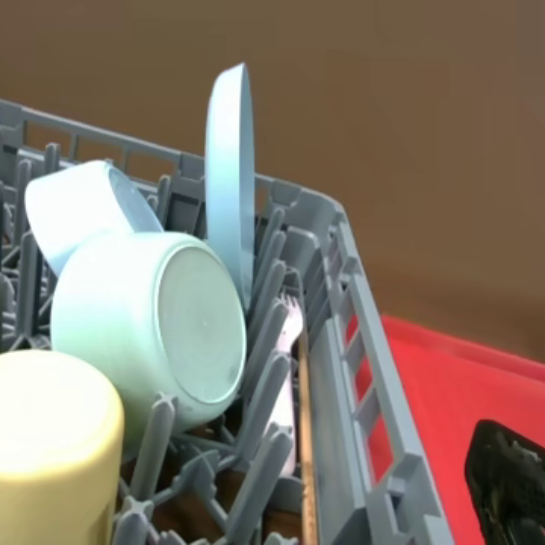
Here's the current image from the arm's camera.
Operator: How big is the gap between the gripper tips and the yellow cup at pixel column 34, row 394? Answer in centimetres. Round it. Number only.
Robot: 9
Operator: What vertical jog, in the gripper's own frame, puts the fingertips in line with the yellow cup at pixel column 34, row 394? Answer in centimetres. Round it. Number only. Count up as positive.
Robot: -3
